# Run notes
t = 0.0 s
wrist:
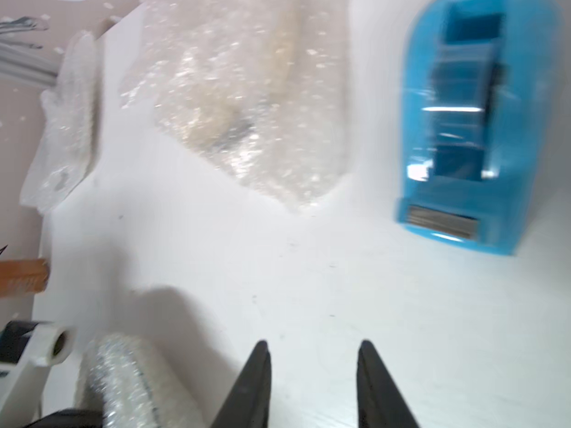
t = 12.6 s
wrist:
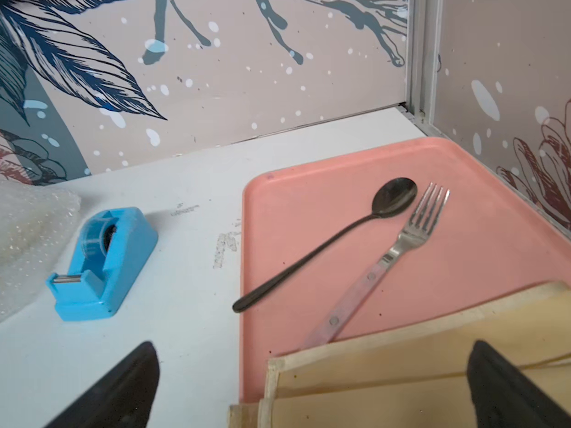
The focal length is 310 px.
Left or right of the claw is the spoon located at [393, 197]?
right

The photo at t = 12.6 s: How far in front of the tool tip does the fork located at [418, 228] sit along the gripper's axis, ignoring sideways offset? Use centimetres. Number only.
18.2

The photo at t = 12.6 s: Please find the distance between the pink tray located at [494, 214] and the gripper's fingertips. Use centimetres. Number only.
27.1

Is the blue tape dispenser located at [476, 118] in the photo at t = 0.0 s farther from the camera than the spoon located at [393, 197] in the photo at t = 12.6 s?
no

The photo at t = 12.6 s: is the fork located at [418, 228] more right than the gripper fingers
yes

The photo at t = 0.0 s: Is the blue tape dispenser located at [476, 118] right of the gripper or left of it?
right

